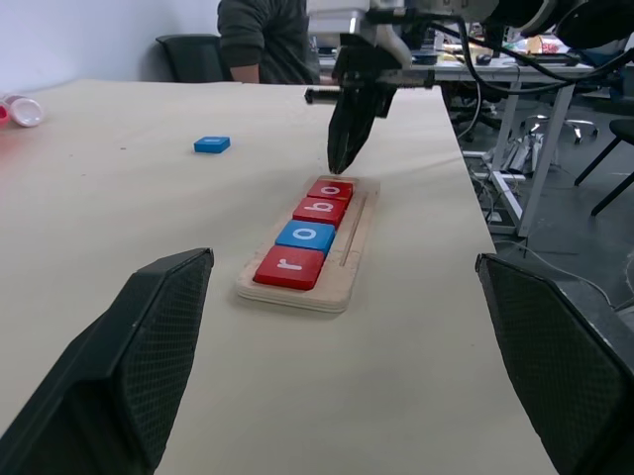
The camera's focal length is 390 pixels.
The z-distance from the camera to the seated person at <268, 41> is 39.8 inches.
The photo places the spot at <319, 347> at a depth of 6.6 inches.
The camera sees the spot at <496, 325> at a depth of 3.6 inches.
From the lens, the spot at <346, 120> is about 11.9 inches away.
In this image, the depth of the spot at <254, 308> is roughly 7.5 inches.
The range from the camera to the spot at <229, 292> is 7.9 inches.
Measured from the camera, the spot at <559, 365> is 2.6 inches away.
